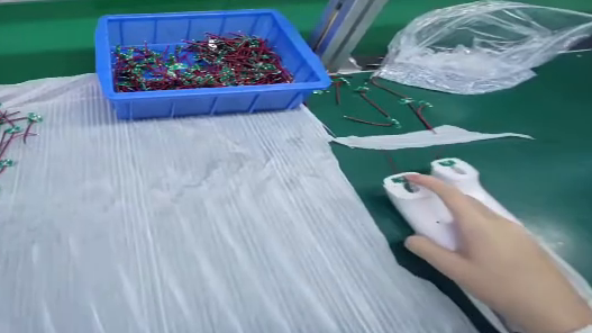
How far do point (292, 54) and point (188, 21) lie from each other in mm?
144

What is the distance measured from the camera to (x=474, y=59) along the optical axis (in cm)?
55.3

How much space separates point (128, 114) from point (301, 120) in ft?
0.65

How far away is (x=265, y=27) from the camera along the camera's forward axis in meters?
0.46

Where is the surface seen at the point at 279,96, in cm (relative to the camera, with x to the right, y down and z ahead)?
(-1.0, -9.6, 40.7)

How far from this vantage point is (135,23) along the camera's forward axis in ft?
1.24

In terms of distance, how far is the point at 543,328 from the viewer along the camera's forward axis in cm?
33.5

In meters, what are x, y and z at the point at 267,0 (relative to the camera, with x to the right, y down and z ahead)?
(-0.026, -0.429, 0.676)

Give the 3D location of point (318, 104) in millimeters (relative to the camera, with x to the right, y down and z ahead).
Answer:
(31, -97, 471)

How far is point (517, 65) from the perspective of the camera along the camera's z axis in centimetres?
52.4

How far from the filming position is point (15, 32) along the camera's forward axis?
0.61m

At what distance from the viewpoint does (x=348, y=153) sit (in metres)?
0.44

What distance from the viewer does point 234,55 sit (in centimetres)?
44.7

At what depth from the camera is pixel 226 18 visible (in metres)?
0.43

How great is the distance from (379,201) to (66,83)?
362 mm

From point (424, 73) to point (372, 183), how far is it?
24.1cm
